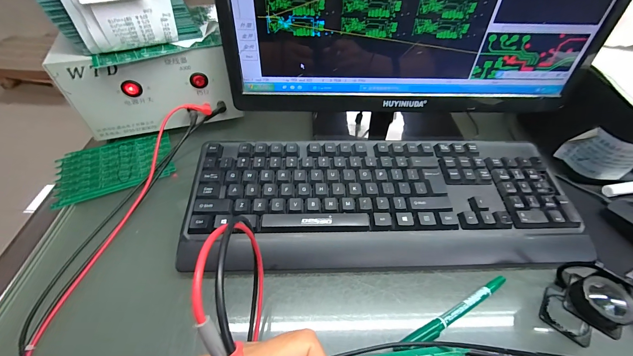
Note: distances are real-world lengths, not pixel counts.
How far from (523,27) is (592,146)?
17.8cm

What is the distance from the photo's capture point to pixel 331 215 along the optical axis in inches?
11.71

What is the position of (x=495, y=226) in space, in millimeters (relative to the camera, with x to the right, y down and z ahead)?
(192, 52, 300)

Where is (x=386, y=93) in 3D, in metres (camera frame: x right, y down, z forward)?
(0.090, -0.109, 0.357)

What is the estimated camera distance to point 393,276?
290 mm

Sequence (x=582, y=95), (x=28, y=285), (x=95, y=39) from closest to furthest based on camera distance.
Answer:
(x=28, y=285)
(x=95, y=39)
(x=582, y=95)

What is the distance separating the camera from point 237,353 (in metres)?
0.123

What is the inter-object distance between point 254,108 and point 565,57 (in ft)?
1.281

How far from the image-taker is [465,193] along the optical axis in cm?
32.7

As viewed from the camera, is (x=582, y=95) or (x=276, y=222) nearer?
(x=276, y=222)

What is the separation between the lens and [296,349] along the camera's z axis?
0.154 m

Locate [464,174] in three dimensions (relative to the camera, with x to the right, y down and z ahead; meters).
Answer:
(0.178, -0.004, 0.336)

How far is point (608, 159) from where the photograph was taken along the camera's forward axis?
1.134 feet

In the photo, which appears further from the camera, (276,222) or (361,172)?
(361,172)

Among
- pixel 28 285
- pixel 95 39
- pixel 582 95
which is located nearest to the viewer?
pixel 28 285

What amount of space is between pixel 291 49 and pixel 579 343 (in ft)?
1.863

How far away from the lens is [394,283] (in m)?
0.284

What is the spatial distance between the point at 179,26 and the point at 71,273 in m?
0.292

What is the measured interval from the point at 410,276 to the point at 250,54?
30.4cm

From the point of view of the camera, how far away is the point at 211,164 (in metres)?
0.328

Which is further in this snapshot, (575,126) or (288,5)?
(575,126)

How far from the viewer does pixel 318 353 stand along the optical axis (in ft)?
0.517

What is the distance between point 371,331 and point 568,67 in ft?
1.287
